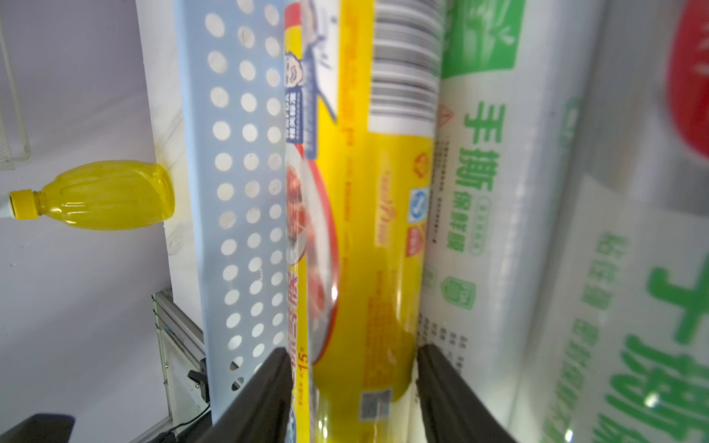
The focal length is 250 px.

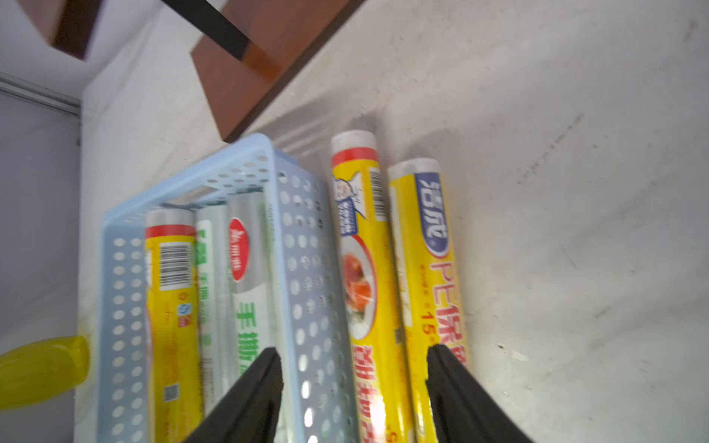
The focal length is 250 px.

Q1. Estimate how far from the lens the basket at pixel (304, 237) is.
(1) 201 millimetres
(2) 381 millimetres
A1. (1)

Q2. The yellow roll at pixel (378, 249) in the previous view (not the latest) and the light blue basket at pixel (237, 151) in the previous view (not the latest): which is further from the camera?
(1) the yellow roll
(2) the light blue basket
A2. (2)

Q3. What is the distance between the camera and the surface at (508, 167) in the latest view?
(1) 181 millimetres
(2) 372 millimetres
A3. (1)

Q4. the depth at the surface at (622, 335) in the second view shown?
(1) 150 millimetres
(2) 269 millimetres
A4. (1)

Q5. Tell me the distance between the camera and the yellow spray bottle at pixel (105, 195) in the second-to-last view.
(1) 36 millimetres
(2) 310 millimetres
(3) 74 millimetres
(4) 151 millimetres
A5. (2)

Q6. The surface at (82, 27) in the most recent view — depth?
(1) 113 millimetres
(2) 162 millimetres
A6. (2)

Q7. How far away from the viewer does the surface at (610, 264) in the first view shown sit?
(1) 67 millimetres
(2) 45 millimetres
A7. (1)

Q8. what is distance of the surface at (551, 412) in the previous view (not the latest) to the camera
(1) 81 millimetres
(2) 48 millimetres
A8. (1)

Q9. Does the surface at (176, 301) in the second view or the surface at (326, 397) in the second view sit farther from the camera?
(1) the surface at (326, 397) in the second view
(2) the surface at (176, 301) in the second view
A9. (2)

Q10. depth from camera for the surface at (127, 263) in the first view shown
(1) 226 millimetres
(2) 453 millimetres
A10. (2)

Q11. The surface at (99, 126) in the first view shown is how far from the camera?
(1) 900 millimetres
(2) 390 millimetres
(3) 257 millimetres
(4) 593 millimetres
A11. (2)

